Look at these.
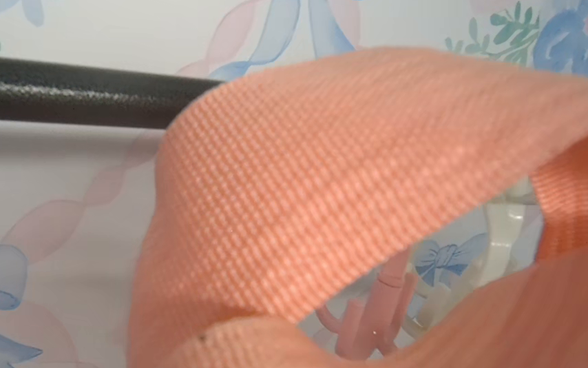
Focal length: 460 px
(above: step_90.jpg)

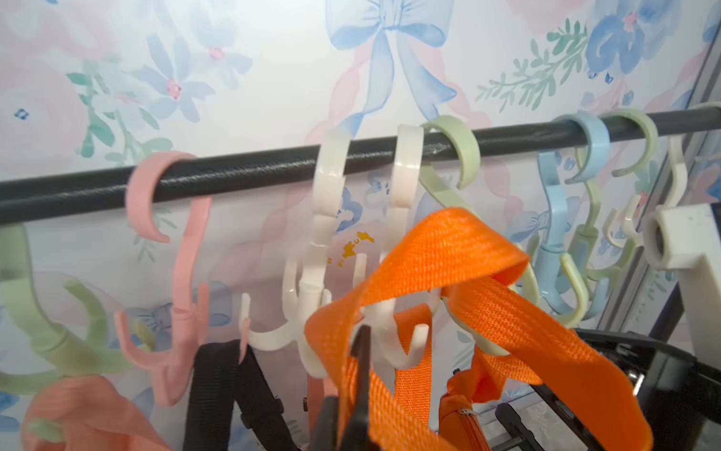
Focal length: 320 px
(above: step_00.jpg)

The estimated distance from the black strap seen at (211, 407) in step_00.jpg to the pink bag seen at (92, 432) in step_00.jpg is 6.5 cm.
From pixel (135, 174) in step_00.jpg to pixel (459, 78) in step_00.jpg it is 36.1 cm.
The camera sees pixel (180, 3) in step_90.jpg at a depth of 34.9 cm.
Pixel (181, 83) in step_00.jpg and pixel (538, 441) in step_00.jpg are 77.5 cm apart.
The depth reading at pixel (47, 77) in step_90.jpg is 12.9 cm.
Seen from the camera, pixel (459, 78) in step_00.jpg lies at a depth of 38.4 cm.
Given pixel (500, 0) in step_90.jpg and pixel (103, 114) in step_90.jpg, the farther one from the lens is pixel (500, 0) in step_90.jpg.
